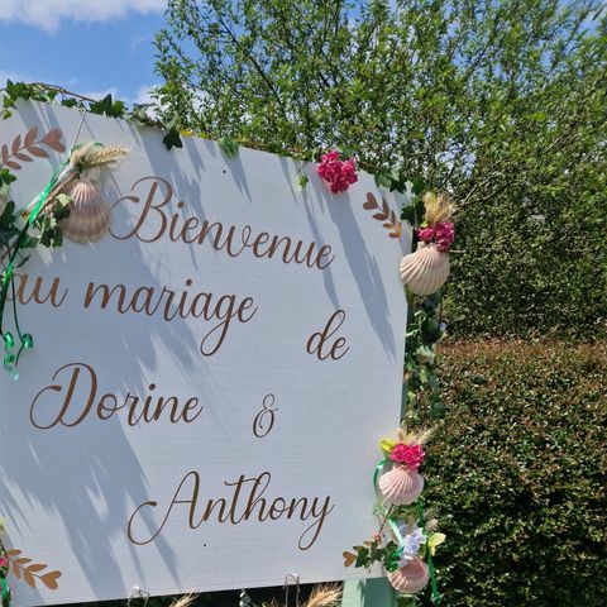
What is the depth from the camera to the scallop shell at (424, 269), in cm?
229.1
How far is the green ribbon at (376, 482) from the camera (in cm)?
226.6
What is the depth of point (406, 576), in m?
2.250
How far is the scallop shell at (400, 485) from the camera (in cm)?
221.1
